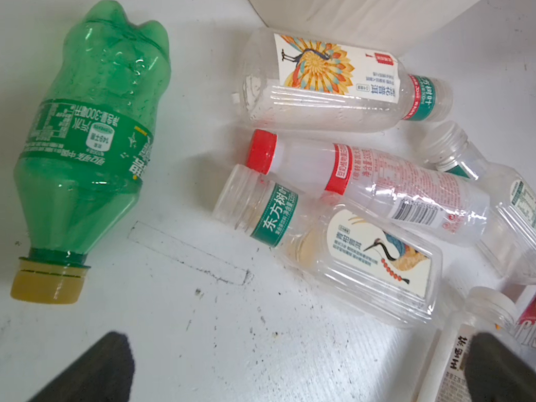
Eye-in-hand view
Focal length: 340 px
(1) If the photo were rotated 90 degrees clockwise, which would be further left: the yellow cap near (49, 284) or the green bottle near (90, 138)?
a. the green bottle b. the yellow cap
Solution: b.
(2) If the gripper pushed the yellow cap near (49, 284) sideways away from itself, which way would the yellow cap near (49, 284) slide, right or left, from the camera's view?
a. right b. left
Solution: b.
